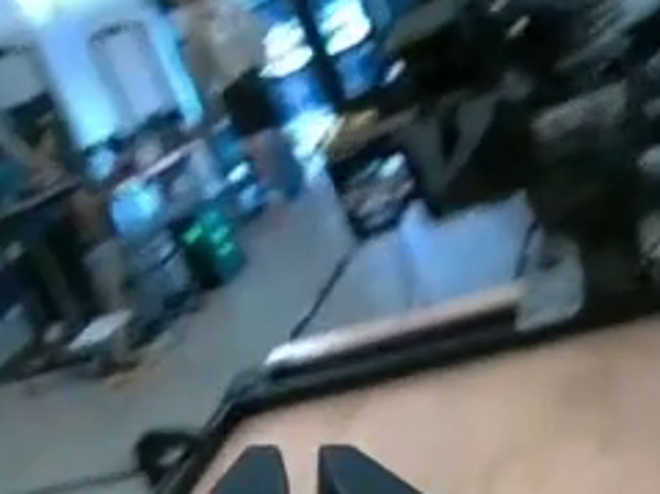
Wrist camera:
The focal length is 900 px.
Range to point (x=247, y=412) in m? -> 0.84 m
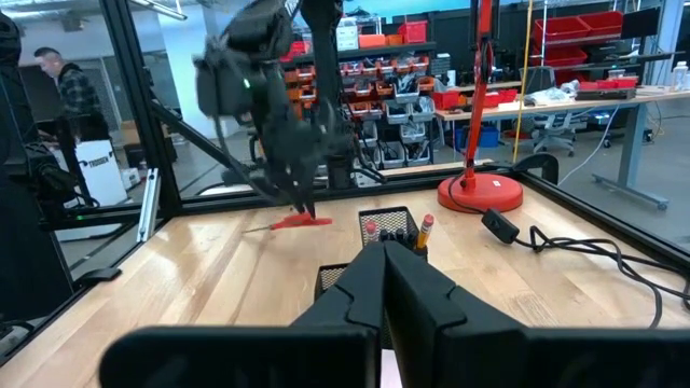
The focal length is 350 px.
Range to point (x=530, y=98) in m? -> 2.33 m
